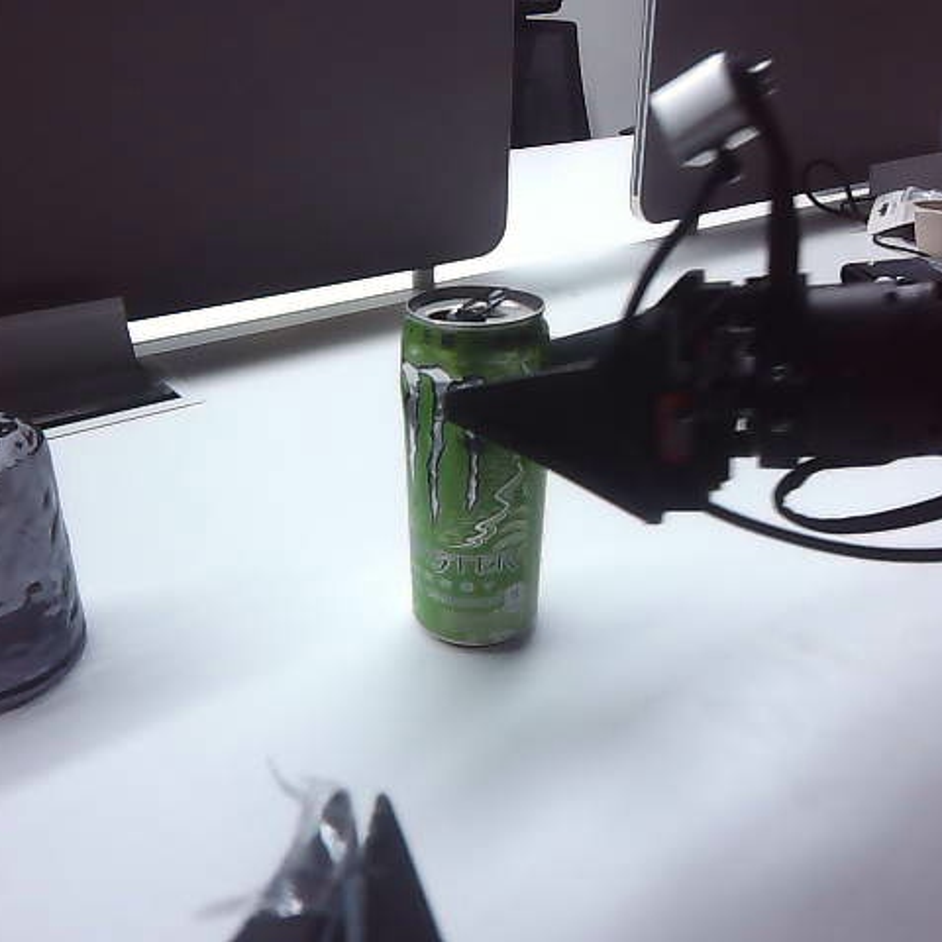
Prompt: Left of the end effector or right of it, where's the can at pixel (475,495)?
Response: That's right.

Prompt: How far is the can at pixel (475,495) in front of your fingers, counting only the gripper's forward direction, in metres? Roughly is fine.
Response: It's 0.24 m.

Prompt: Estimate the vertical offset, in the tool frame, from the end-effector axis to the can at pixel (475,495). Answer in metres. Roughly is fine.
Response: You'd move 0.10 m down.

